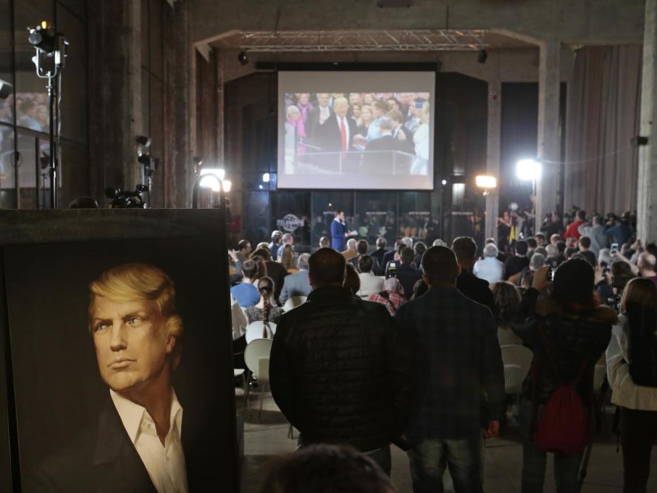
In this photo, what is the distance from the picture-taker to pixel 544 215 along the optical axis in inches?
737

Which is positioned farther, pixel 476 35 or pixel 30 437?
pixel 476 35

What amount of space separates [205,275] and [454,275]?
59.0 inches

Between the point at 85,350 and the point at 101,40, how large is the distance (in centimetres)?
1196

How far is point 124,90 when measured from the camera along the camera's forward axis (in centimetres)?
1261

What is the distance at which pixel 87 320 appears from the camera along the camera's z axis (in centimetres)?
187

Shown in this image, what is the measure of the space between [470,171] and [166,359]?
22.4 meters

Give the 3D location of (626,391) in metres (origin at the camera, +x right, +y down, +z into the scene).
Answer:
(1.63, 0.79, 3.78)

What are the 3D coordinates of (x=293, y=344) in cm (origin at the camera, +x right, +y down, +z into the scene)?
(-15, 41, 288)

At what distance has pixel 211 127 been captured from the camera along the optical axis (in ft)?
72.5

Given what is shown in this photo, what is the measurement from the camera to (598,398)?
5.75m

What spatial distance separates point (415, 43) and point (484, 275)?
570 inches

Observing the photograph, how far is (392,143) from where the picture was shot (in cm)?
2143

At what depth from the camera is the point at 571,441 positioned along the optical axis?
343 cm

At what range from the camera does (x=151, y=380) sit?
1.97m

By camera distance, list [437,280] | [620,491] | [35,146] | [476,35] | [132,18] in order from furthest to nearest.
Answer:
[476,35], [132,18], [35,146], [620,491], [437,280]

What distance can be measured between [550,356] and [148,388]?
7.30ft

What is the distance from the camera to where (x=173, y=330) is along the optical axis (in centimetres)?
202

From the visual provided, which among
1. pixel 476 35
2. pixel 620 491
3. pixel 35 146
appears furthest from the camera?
pixel 476 35

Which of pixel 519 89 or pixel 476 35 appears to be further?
pixel 519 89

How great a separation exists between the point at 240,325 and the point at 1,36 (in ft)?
18.3

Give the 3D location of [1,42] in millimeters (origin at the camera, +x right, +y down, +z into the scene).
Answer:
(-4308, -2688, 9020)
